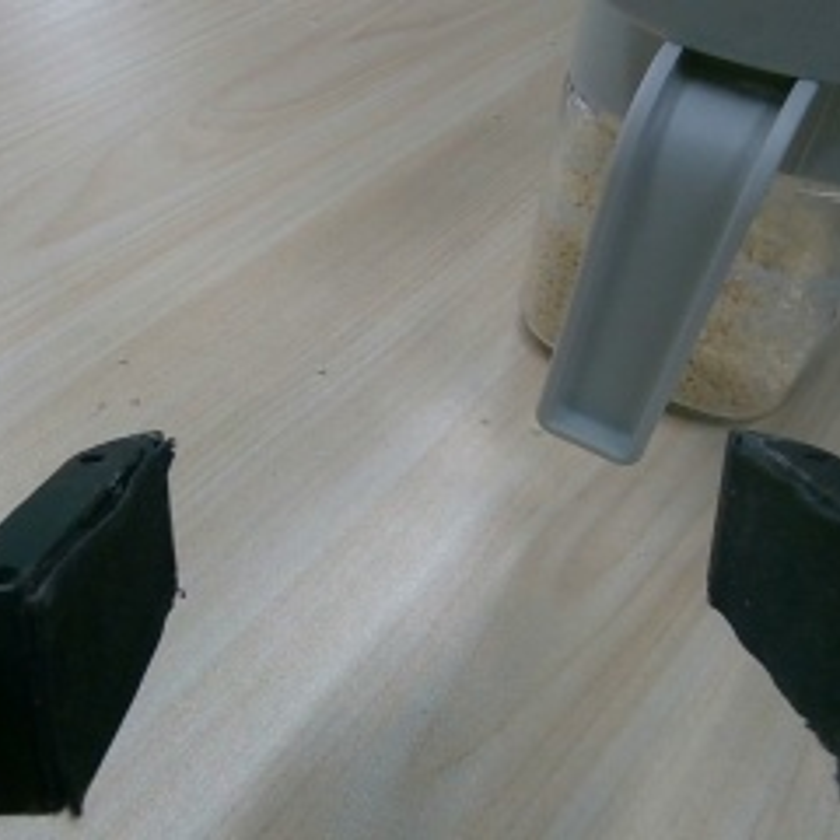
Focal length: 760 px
(1) Could you tell me whether the jug handle at <715, 113> would fit into a gap 9 millimetres wide? True or false?
Solution: False.
(2) What's the end-to-end length of the jug handle at <715, 113>, in millimetres?
Solution: 70 millimetres.
(3) At what distance from the camera does the jug handle at <715, 113> appear, in millimetres?
Solution: 112 millimetres.
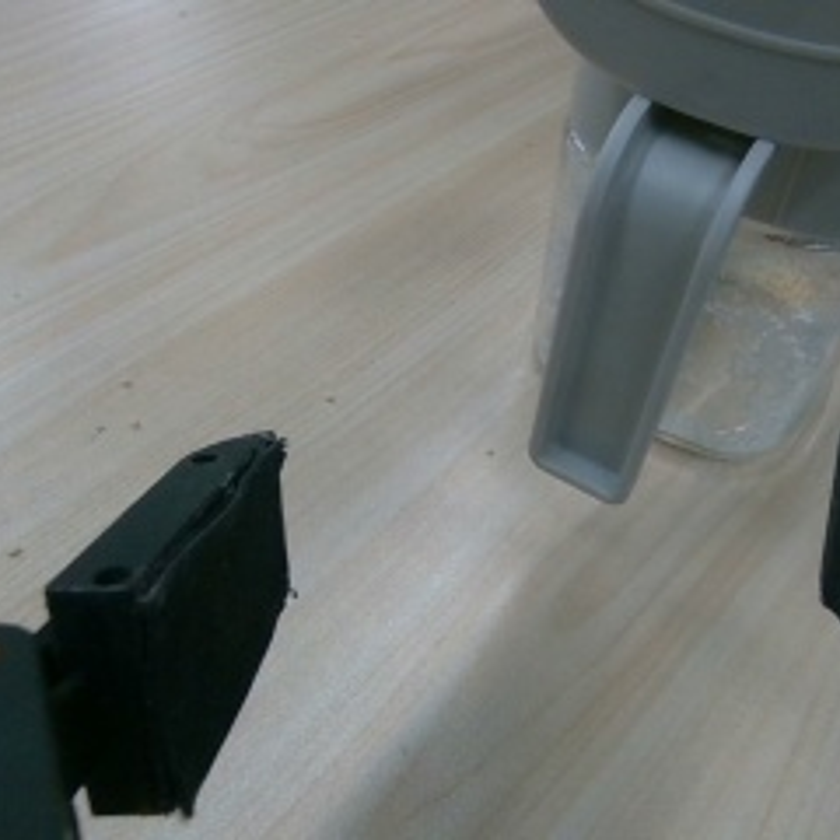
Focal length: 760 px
(4) At what distance from the camera does the jug handle at <680, 169> appear, in millimetres?
Solution: 114 millimetres.
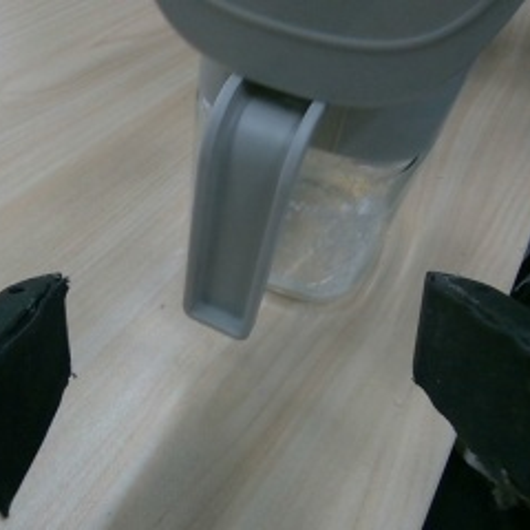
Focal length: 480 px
(5) At what distance from the camera does the jug handle at <261, 120> appear, in millimetres?
Solution: 108 millimetres.
